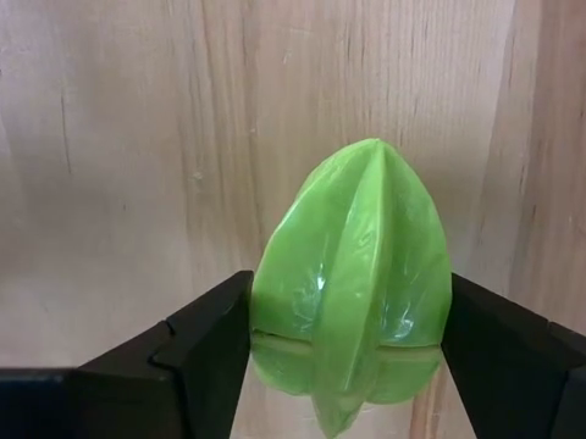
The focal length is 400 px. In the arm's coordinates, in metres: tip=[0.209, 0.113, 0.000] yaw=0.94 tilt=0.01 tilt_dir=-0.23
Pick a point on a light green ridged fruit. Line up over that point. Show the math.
Light green ridged fruit: pixel (349, 274)
Going straight down, the gripper lands at: (351, 292)
Offset right in the picture ≈ -0.003 m
Offset up in the picture ≈ 0.015 m
Picture right, in the arm's axes = (cos(yaw), sin(yaw)) = (cos(0.94), sin(0.94)) = (0.590, 0.808)
Picture up, in the arm's axes = (-sin(yaw), cos(yaw)) = (-0.808, 0.590)
Move = offset right × picture right + offset up × picture up = -0.003 × (0.590, 0.808) + 0.015 × (-0.808, 0.590) = (-0.014, 0.006) m
New position = tip + move = (0.209, 0.113) + (-0.014, 0.006) = (0.195, 0.119) m
Length of the move = √((-0.014)² + 0.006²) = 0.015 m
Lined up before moving (within 0.02 m)? 0.015 < 0.02, so yes
